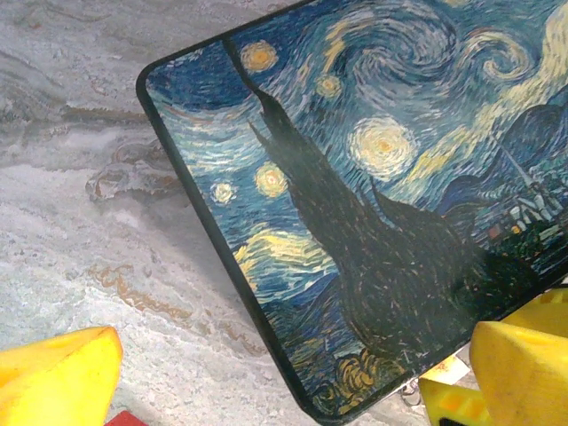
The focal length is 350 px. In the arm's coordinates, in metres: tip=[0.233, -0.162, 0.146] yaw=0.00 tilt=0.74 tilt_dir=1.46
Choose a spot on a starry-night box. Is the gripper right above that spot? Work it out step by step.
Starry-night box: at (373, 177)
Spot straight below the gripper: (282, 335)
Error right in the picture ≈ 0.041 m
Error up in the picture ≈ 0.067 m
Picture right, in the arm's axes = (cos(yaw), sin(yaw)) = (cos(0.00), sin(0.00)) = (1.000, 0.000)
Picture up, in the arm's axes = (-sin(yaw), cos(yaw)) = (0.000, 1.000)
Move = error right × picture right + error up × picture up = 0.041 × (1.000, 0.000) + 0.067 × (0.000, 1.000) = (0.041, 0.067) m
Target = tip + move = (0.233, -0.162) + (0.041, 0.067) = (0.274, -0.095) m
Length of the move = √(0.041² + 0.067²) = 0.079 m
Lined up (within 0.02 m)? 0.079 ≥ 0.02, so no
